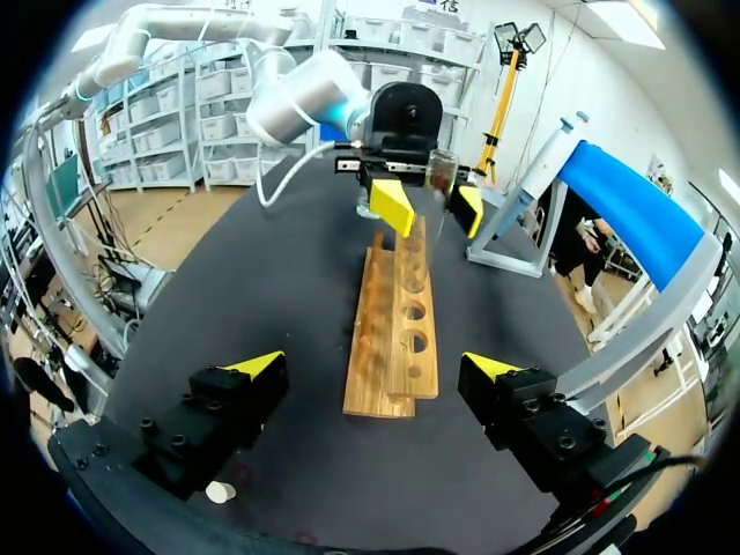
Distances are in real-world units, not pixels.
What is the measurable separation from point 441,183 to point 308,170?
0.56m

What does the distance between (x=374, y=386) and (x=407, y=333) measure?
7.5cm

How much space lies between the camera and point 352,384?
8.54 inches

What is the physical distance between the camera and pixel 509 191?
228.1cm

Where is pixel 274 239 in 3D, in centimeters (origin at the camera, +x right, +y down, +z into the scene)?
(-16.8, -5.1, 38.3)

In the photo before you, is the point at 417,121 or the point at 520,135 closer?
the point at 417,121

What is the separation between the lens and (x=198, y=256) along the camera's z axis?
1.075 feet

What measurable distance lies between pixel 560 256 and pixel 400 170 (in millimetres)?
1701

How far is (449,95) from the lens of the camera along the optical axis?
4.546ft

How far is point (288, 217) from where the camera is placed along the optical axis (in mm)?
435

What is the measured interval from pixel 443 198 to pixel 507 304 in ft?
0.86

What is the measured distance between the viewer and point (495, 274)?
390mm

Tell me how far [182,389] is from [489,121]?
8.656 ft

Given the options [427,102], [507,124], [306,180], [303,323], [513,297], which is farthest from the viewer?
[507,124]

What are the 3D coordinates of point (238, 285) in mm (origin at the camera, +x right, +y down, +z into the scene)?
(-189, 21, 303)

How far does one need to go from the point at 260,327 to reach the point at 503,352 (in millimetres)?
306

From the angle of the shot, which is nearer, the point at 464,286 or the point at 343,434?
the point at 343,434

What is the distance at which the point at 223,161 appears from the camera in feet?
5.78

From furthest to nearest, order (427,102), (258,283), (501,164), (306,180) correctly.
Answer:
(501,164) → (306,180) → (258,283) → (427,102)

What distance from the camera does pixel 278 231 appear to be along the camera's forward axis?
40.0 centimetres

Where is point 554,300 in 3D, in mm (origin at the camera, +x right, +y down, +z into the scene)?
(332, 55, 360)

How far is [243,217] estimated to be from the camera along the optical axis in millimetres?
418

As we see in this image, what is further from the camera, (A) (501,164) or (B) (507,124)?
(A) (501,164)
